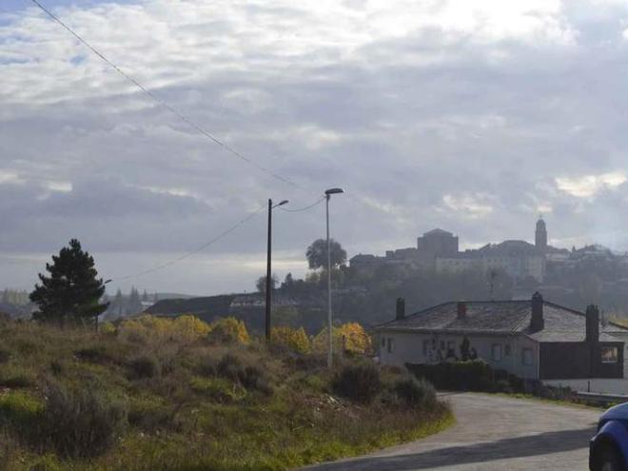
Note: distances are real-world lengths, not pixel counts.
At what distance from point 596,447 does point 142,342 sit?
22121mm

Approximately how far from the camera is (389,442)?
26.6 meters

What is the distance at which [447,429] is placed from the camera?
32718mm

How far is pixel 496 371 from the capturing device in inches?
2850

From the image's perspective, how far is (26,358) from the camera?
1017 inches

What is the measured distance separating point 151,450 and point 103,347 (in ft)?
31.7

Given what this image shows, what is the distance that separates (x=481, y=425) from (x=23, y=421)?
17760mm

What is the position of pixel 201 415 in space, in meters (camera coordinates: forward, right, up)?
(25.05, -2.59, -4.13)

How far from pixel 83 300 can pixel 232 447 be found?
1472 inches

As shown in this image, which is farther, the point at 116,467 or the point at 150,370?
the point at 150,370

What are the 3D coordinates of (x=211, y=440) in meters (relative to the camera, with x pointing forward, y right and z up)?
(22.97, -2.15, -4.31)

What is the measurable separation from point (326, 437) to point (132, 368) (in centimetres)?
586

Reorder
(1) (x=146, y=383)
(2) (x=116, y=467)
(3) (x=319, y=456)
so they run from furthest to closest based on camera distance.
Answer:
(1) (x=146, y=383) > (3) (x=319, y=456) > (2) (x=116, y=467)

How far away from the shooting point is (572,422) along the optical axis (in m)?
34.8

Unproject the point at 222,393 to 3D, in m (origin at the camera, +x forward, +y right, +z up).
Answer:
(28.35, -2.39, -4.11)

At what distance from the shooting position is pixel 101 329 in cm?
3793

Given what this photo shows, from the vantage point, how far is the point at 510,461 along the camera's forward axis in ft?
63.6

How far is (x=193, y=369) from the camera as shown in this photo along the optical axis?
30897mm

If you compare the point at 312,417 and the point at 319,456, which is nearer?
the point at 319,456

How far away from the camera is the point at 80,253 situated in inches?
2271

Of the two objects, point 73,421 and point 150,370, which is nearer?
point 73,421

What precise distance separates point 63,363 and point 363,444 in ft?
24.5

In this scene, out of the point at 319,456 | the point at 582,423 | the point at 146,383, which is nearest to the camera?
the point at 319,456
